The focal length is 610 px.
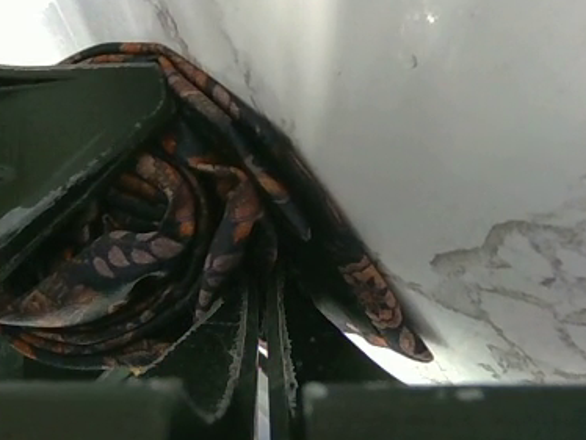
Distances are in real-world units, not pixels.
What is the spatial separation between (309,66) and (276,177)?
3.1 cm

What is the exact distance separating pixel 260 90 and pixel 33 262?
6.0 centimetres

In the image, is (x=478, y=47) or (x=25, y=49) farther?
(x=25, y=49)

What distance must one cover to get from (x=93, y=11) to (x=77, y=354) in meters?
0.079

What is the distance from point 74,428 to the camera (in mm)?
34

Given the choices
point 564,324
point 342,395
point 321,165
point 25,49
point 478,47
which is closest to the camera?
point 342,395

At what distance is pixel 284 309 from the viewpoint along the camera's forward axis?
0.108 metres

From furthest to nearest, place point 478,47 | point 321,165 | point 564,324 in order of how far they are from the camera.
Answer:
1. point 321,165
2. point 564,324
3. point 478,47

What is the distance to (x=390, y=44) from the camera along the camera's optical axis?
71mm

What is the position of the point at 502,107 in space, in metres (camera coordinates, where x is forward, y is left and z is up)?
(0.064, -0.022, 0.012)

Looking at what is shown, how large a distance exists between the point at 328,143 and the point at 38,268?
0.067 m

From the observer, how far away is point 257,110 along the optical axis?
0.364 ft

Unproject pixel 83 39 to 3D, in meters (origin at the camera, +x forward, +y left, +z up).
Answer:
(0.164, 0.058, 0.050)

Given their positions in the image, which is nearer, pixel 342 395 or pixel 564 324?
pixel 342 395

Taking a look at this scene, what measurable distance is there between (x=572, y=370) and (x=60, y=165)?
0.297ft

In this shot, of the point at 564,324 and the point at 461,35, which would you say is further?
the point at 564,324

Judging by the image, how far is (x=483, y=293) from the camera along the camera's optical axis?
9.5 centimetres

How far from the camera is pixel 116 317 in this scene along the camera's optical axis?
127 millimetres

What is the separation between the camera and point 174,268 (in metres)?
0.120

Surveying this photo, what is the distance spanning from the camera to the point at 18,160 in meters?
0.109

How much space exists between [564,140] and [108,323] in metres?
0.098

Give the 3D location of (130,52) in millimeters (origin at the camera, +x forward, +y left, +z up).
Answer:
(130, 35, 36)

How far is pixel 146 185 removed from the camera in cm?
12.1
